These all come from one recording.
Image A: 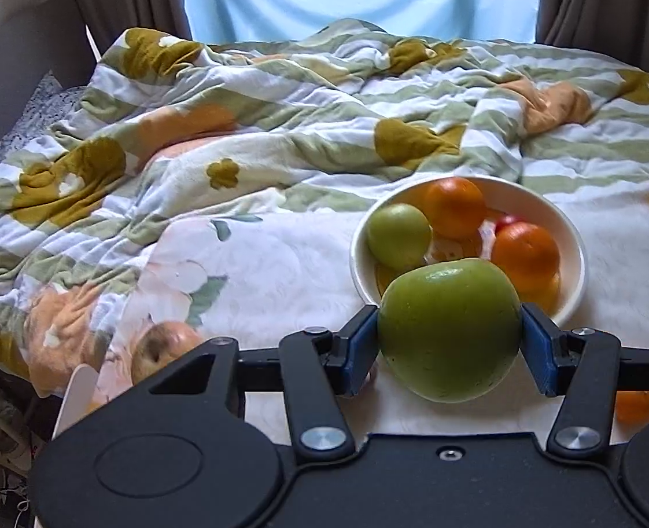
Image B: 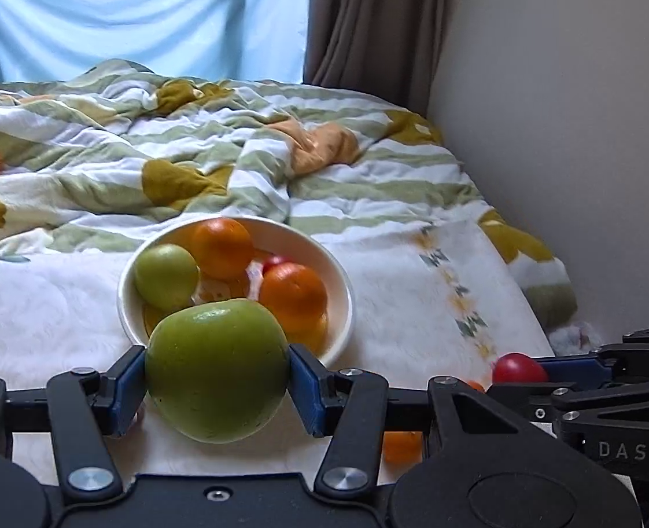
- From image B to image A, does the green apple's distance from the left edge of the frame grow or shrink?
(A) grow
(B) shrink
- A
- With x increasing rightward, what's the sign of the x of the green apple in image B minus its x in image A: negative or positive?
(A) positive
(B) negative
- B
